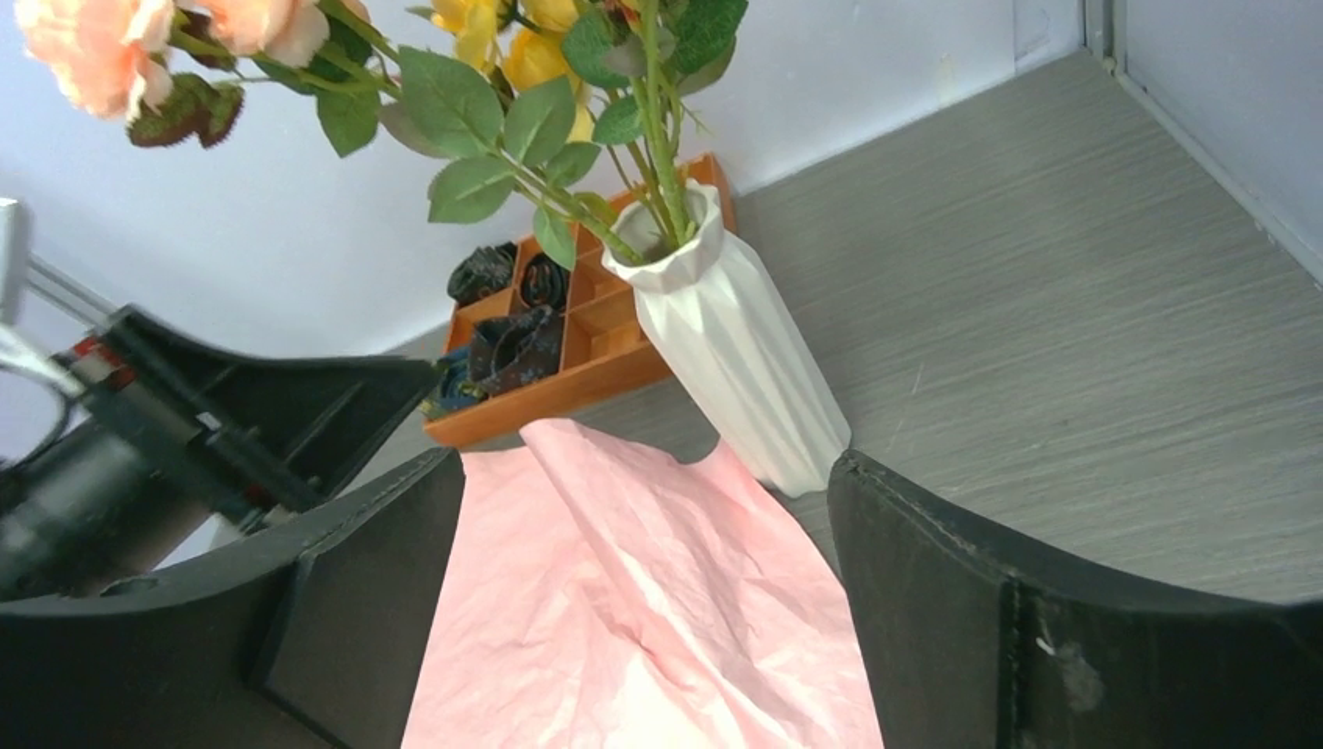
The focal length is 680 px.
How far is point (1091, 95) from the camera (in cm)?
58.8
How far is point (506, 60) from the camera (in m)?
0.32
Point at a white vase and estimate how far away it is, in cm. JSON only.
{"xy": [713, 315], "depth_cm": 36.1}
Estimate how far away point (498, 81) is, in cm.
32.4
